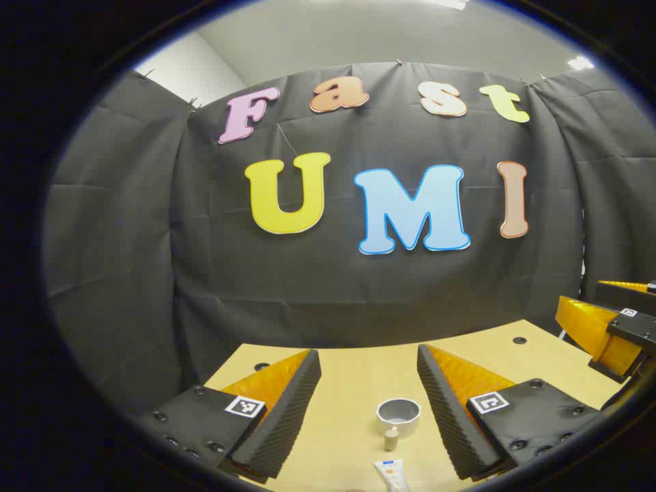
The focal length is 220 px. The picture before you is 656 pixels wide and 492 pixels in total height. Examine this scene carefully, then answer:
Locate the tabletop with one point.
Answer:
[352,382]

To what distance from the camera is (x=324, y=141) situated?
818 mm

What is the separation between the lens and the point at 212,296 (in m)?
0.878

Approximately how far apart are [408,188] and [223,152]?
0.884 meters

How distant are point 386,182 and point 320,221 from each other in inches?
11.79

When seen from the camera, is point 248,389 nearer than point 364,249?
Yes

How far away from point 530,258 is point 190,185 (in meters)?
1.656

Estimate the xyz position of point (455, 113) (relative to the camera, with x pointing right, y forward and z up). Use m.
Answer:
(0.514, 0.661, 0.667)

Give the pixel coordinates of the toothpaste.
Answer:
[391, 473]

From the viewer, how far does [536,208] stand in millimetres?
604

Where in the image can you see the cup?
[399,416]

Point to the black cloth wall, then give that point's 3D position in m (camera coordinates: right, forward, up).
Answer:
(374, 288), at (0.165, 0.770, -0.175)

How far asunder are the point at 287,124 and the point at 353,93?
1.120 ft

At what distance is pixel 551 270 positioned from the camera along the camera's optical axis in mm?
575

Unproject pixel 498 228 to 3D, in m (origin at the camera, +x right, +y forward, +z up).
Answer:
(0.656, 0.660, 0.083)

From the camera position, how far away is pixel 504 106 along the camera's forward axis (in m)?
0.551

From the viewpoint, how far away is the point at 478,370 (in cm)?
8.2

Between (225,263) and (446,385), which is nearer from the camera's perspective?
(446,385)

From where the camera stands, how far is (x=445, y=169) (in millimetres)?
697

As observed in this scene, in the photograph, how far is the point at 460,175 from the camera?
683 mm
